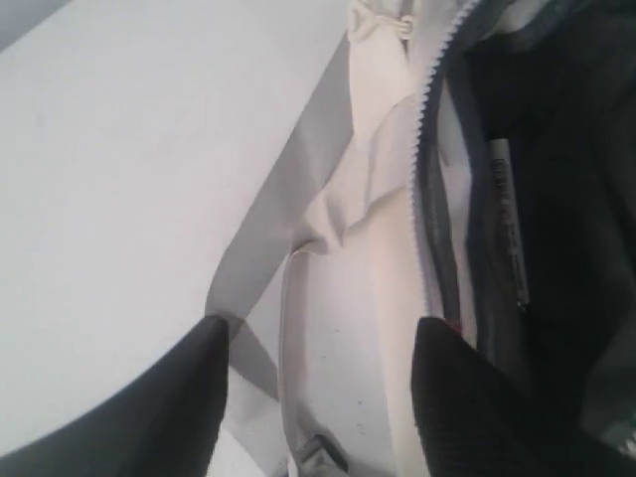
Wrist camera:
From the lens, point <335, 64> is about 35.9 cm away.
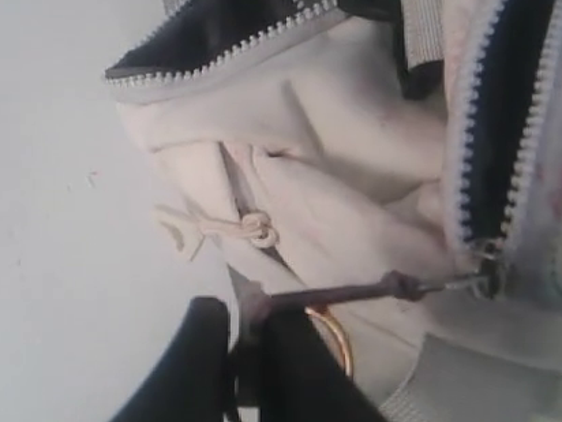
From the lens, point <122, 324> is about 29.4 cm away.
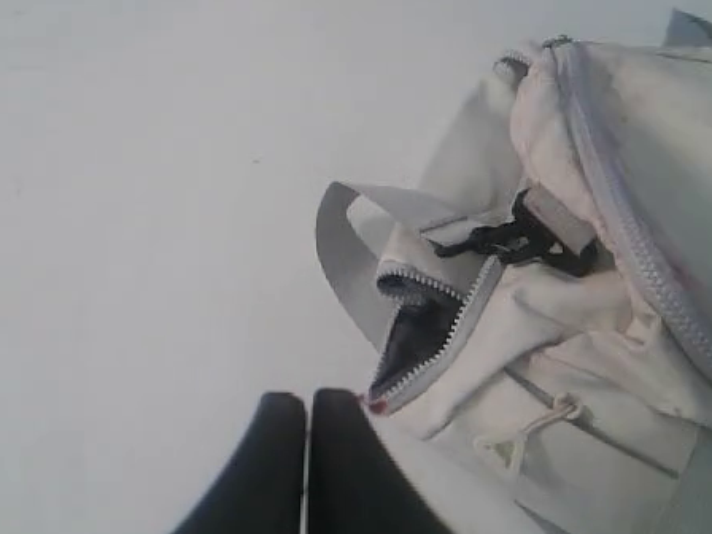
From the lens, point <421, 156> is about 53.6 cm away.
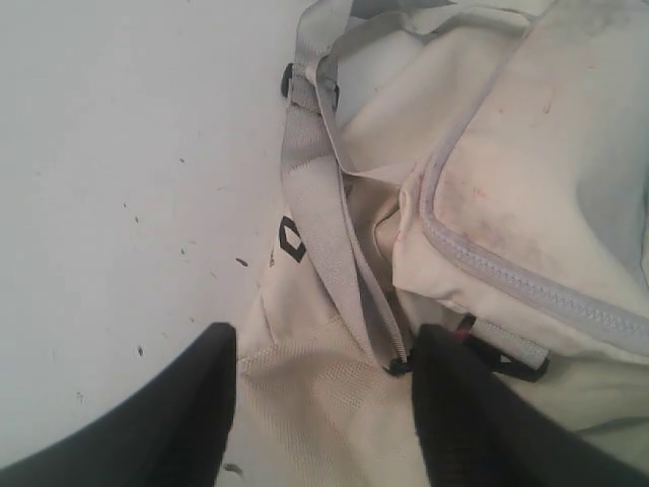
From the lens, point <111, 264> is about 28.2 cm away.
